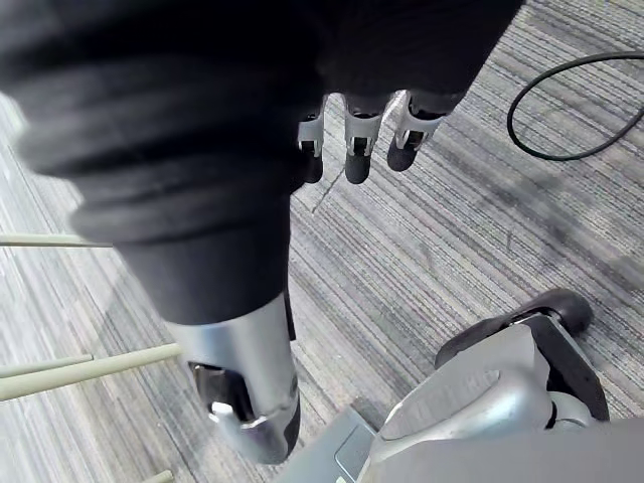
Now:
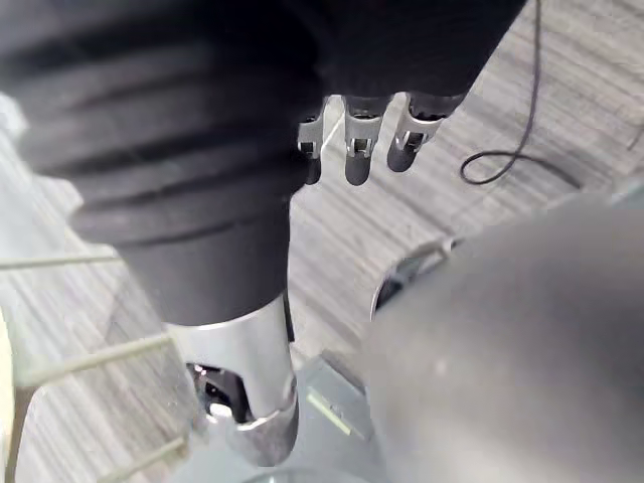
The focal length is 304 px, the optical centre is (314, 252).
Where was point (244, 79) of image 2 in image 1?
on the gripper
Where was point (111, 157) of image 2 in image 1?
on the gripper
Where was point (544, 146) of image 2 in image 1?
out of view
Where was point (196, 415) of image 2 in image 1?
[187, 446]
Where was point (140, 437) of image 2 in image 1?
[125, 459]
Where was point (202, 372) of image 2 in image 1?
on the gripper
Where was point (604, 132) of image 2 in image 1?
out of view
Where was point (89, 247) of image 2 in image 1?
hidden
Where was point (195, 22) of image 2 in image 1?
on the gripper
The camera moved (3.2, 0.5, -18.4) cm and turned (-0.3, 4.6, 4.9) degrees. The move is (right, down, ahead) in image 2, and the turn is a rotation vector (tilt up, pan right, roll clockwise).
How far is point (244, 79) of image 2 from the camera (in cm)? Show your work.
In image 1: it moves with the camera, so can't triangulate
Depth by eye ~ 4.6 cm
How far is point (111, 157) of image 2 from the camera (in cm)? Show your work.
In image 1: it moves with the camera, so can't triangulate
Depth by eye ~ 4.8 cm
